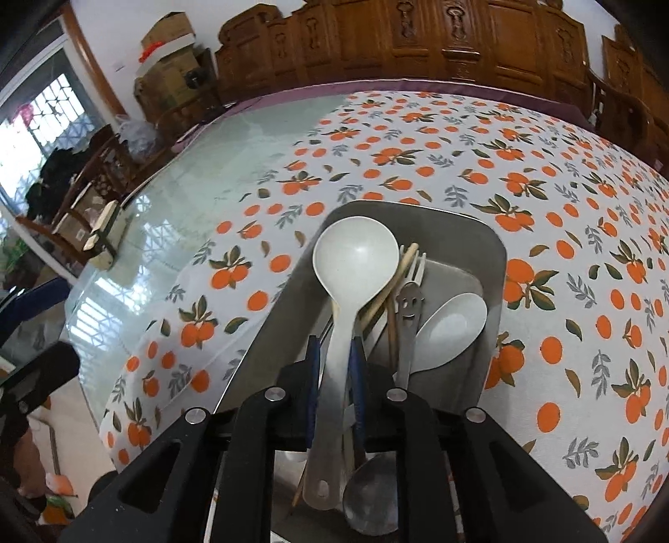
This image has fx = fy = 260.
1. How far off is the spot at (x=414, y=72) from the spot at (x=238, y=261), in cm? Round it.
114
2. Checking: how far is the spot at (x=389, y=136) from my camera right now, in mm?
326
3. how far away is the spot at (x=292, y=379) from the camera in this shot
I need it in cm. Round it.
9
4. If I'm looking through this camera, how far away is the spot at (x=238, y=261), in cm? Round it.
26
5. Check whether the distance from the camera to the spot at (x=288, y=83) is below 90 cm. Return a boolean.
False
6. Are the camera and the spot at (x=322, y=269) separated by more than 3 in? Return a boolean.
True
